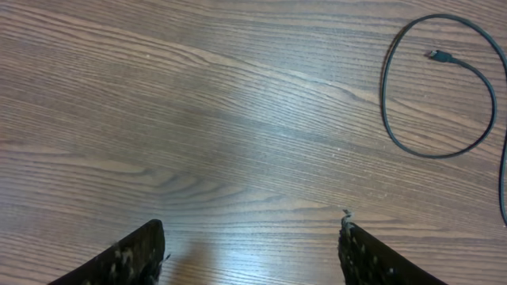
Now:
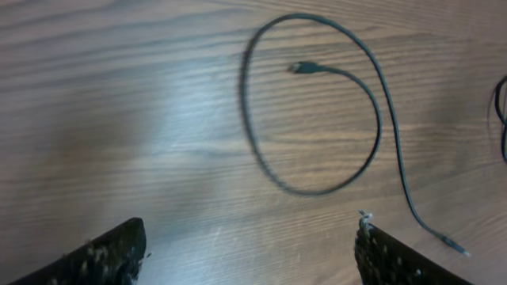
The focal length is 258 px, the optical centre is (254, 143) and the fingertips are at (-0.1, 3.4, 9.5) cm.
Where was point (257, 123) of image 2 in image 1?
[388, 86]
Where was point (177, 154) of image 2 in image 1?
[332, 88]
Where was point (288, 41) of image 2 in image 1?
[433, 34]
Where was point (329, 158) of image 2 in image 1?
[435, 131]
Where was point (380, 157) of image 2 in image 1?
[484, 148]
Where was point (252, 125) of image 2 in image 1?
[385, 87]
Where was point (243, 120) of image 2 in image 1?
[381, 82]
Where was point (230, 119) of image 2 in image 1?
[372, 78]
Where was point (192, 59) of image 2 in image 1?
[360, 31]
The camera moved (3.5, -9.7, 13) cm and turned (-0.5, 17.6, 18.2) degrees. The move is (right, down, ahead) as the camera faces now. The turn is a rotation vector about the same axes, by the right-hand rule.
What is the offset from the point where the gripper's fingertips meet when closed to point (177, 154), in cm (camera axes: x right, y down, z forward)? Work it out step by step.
Same point in image 1: (332, 88)
Lens distortion: small
Corrected for the turn = (332, 88) rotated by (0.5, -17.6, -18.2) degrees = (231, 79)
Shift in y = 79 - 154 = -75 px
Pixels from centre = 79 - 143 = -64 px
Depth = (focal length * move down - pixels from centre * move ahead) / shift = (258 * (-9.7) - (-64) * 13) / (-75) = (-2502.6 - (-832)) / (-75) = -1670.6 / (-75) = 22.3 cm
Right of the camera = (x - centre x) * depth / focal length = (177 - 254) * 22.3 / 258 = -6.7 cm
Down from the camera = (y - centre y) * depth / focal length = (154 - 143) * 22.3 / 258 = 1.0 cm
Offset = (right, down, depth) - fingertips = (-6.7, 1.0, 22.3) - (-0.1, 3.4, 9.5) = (-6.6, -2.4, 12.8) cm
Would the fingertips close on that exact spot? no
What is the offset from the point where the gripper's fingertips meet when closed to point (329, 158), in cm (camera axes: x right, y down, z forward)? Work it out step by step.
Same point in image 1: (435, 131)
Lens distortion: small
Corrected for the turn = (435, 131) rotated by (0.5, -17.6, -18.2) degrees = (326, 94)
Shift in y = 94 - 158 = -64 px
Pixels from centre = 94 - 143 = -49 px
Depth = (focal length * move down - pixels from centre * move ahead) / shift = (258 * (-9.7) - (-49) * 13) / (-64) = (-2502.6 - (-637)) / (-64) = -1865.6 / (-64) = 29.1 cm
Right of the camera = (x - centre x) * depth / focal length = (329 - 254) * 29.1 / 258 = 8.5 cm
Down from the camera = (y - centre y) * depth / focal length = (158 - 143) * 29.1 / 258 = 1.7 cm
Offset = (right, down, depth) - fingertips = (8.5, 1.7, 29.1) - (-0.1, 3.4, 9.5) = (8.6, -1.7, 19.6) cm
Would the fingertips close on that exact spot? no
